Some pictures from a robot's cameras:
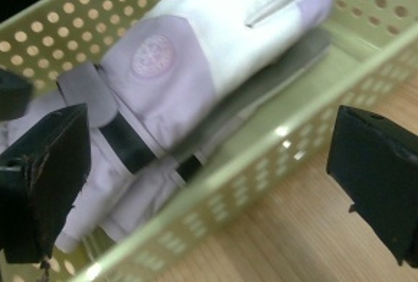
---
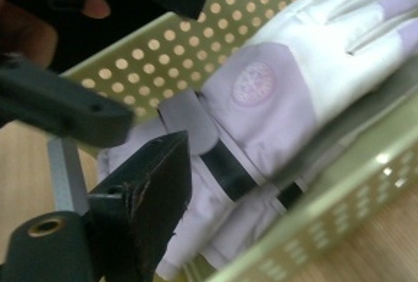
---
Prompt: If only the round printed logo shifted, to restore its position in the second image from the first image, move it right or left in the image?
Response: Right

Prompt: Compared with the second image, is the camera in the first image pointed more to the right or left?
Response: Right

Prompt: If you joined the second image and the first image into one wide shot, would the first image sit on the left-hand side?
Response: No

